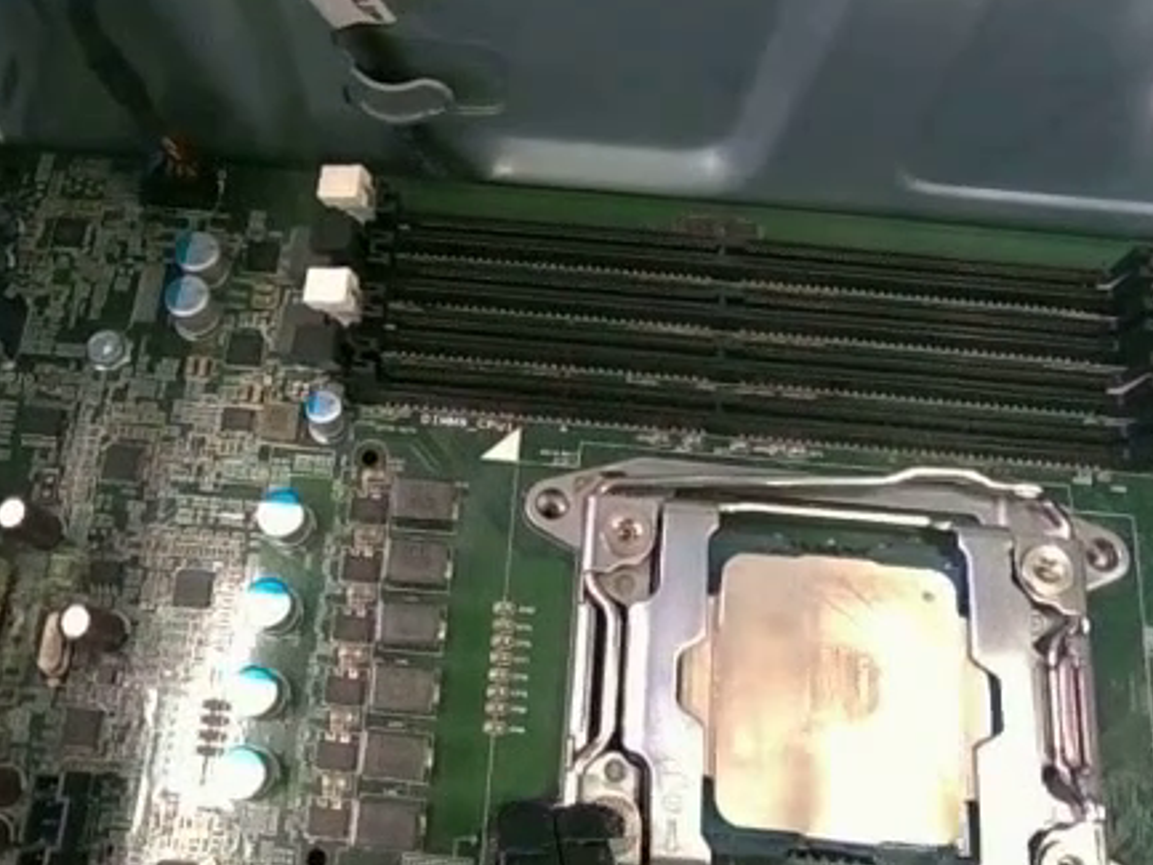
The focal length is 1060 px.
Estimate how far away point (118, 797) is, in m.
0.167
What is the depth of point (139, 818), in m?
0.166
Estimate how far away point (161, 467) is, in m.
0.184
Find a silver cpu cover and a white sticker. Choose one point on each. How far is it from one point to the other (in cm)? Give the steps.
Silver cpu cover: at (829, 698), depth ≈ 16.4 cm
White sticker: at (344, 6), depth ≈ 16.4 cm
Offset in the image plane ≈ 13.2 cm
Depth offset = 16.4 - 16.4 = 0.0 cm
Distance = sqrt(offset in the image plane^2 + depth offset^2) = sqrt(13.2^2 + 0.0^2) = 13.2 cm
